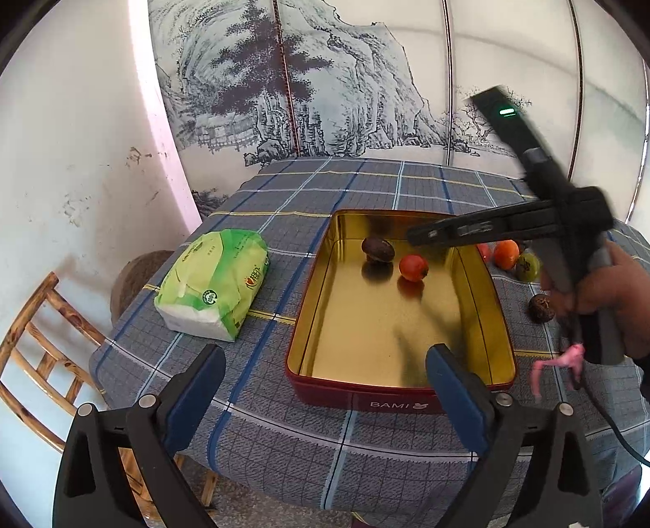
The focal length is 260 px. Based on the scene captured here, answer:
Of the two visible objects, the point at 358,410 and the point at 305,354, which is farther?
the point at 305,354

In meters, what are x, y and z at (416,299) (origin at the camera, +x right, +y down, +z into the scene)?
(0.099, 0.038, 0.262)

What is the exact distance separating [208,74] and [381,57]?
0.548 m

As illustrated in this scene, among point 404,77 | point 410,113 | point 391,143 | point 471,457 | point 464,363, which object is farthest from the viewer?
point 391,143

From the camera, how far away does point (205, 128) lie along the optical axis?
746 mm

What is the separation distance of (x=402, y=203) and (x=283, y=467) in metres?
0.427

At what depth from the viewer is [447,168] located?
1.934 ft

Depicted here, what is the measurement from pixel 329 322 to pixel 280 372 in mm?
72

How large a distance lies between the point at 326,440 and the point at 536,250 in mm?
198

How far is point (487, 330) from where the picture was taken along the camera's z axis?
0.655 feet

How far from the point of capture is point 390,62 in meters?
0.547

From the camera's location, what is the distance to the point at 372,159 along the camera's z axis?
0.659 m

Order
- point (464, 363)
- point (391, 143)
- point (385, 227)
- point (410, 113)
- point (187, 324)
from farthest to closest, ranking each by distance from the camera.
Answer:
point (391, 143) > point (410, 113) > point (385, 227) > point (187, 324) > point (464, 363)

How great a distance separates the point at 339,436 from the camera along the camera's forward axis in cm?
16.3

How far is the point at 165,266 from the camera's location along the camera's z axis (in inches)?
14.28

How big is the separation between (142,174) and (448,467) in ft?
3.684

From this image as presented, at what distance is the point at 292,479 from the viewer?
13.7 cm

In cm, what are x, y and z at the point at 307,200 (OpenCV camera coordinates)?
(-3.3, -12.2, 47.9)

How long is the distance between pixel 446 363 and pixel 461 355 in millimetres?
152

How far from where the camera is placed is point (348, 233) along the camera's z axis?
350 millimetres

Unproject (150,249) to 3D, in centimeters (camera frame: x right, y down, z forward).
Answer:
(-68.7, -6.2, 83.8)

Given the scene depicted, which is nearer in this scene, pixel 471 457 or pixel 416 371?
pixel 471 457

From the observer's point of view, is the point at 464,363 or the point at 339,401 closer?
the point at 339,401
